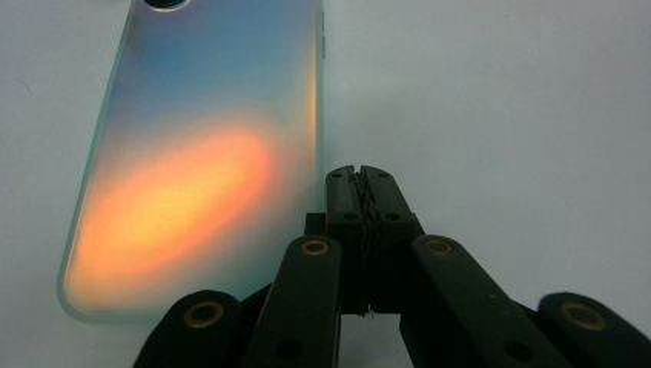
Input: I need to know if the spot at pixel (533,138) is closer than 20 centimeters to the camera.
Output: yes
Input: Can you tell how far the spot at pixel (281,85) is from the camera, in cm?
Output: about 12.9 centimeters
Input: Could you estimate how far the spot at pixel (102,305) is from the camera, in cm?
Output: about 10.0 centimeters
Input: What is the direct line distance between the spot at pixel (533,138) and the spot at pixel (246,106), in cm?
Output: about 10.9 centimeters
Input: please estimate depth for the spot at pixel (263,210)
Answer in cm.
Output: about 11.1 centimeters
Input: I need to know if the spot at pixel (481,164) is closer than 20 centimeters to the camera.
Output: yes
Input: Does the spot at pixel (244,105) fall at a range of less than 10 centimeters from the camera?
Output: no
